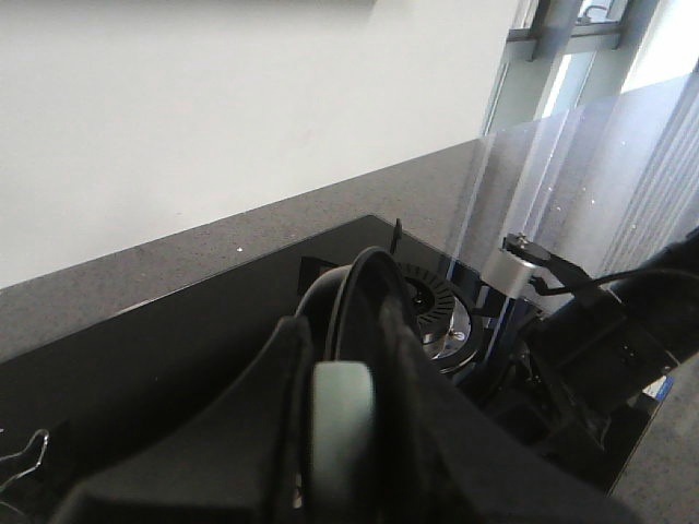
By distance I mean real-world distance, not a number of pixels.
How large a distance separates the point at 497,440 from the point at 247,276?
545 mm

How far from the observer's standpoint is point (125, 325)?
1.664 ft

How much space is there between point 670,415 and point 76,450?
20.06 inches

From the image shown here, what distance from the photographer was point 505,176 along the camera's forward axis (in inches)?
38.56

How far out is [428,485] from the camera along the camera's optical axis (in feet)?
0.225

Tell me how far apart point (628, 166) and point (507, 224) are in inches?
18.59

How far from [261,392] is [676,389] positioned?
22.96 inches

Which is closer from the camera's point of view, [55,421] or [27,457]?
[27,457]

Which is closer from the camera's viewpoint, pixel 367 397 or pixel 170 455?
pixel 170 455

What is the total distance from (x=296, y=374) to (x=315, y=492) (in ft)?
0.064

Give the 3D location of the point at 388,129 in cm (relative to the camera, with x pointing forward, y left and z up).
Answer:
(86.4, -6.1, 17.5)

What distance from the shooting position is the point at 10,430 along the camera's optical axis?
387mm

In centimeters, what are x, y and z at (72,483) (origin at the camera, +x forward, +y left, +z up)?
(34.9, 17.9, -15.9)

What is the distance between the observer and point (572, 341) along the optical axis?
1.030ft

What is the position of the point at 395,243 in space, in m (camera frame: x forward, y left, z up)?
(0.639, -0.055, -0.007)

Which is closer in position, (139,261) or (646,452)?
(646,452)

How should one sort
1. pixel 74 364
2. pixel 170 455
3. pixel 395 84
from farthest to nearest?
pixel 395 84
pixel 74 364
pixel 170 455

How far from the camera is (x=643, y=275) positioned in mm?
306

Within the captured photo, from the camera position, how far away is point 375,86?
789 millimetres

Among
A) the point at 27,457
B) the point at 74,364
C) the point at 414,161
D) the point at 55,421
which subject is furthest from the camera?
the point at 414,161

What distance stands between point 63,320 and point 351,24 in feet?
1.574

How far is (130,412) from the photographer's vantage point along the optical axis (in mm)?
415

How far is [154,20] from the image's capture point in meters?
0.505
